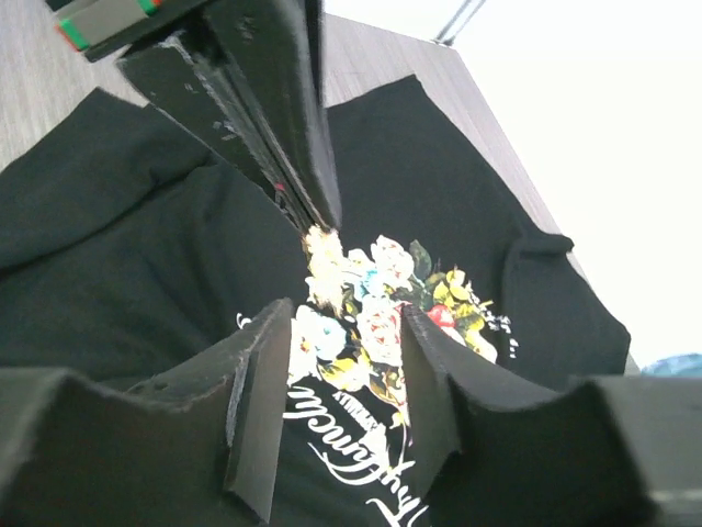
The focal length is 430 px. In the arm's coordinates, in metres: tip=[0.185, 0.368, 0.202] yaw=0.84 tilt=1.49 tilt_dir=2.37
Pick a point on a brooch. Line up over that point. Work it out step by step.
Brooch: at (320, 244)
Going straight down, the gripper lands at: (215, 426)
Error right in the picture ≈ -0.012 m (measured in the arm's xy plane; from this camera angle, the point appears right of the landing spot)
Error up in the picture ≈ 0.025 m
Picture right, in the arm's axes = (cos(yaw), sin(yaw)) = (cos(0.84), sin(0.84)) = (0.667, 0.745)
Picture up, in the arm's axes = (-sin(yaw), cos(yaw)) = (-0.745, 0.667)
Move = error right × picture right + error up × picture up = -0.012 × (0.667, 0.745) + 0.025 × (-0.745, 0.667) = (-0.027, 0.008) m
Goal = tip + move = (0.185, 0.368) + (-0.027, 0.008) = (0.158, 0.376) m
Length of the move = √((-0.027)² + 0.008²) = 0.028 m
Lined up already (within 0.02 m)? 0.028 ≥ 0.02, so no
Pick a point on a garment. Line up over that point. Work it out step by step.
Garment: at (132, 253)
Going straight down, the gripper lands at: (215, 426)
Error right in the picture ≈ -0.081 m
Error up in the picture ≈ 0.105 m
Picture right, in the arm's axes = (cos(yaw), sin(yaw)) = (cos(0.84), sin(0.84)) = (0.667, 0.745)
Picture up, in the arm's axes = (-sin(yaw), cos(yaw)) = (-0.745, 0.667)
Move = error right × picture right + error up × picture up = -0.081 × (0.667, 0.745) + 0.105 × (-0.745, 0.667) = (-0.132, 0.010) m
Goal = tip + move = (0.185, 0.368) + (-0.132, 0.010) = (0.053, 0.378) m
Length of the move = √((-0.132)² + 0.010²) = 0.132 m
Lined up already (within 0.02 m)? 0.132 ≥ 0.02, so no
